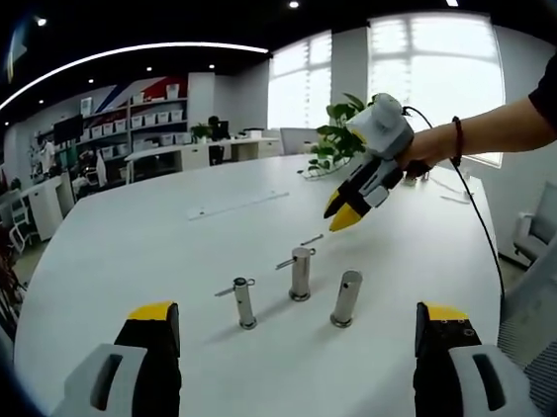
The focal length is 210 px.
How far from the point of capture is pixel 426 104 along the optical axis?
1769 mm

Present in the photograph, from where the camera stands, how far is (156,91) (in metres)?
4.10

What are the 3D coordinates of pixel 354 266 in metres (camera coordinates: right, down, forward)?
(0.114, 0.087, 0.292)

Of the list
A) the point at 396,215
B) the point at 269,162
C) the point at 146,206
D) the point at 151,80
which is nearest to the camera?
the point at 396,215

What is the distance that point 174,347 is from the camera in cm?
7.1

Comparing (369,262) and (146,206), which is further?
(146,206)

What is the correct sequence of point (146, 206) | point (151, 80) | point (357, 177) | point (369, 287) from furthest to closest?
1. point (151, 80)
2. point (146, 206)
3. point (357, 177)
4. point (369, 287)

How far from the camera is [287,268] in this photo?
0.29 m

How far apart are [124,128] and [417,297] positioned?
5.52m

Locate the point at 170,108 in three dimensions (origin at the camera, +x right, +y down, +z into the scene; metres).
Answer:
(-2.731, -2.509, 4.325)

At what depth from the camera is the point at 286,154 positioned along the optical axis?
1725 millimetres

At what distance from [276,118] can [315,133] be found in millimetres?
2820

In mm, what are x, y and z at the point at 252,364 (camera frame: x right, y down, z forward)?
(-27, 144, 155)

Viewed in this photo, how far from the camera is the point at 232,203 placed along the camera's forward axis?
0.54m

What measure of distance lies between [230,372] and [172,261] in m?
0.21

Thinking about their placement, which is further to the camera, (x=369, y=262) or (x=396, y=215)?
(x=396, y=215)

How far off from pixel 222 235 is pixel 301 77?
407.0cm

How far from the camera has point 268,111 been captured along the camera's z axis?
4514mm

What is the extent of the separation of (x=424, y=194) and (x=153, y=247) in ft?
2.78

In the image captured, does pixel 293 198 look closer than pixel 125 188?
Yes

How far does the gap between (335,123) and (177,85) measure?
203.45 inches

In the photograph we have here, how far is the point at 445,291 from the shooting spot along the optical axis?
0.697 ft

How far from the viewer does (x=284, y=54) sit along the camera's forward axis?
3717mm
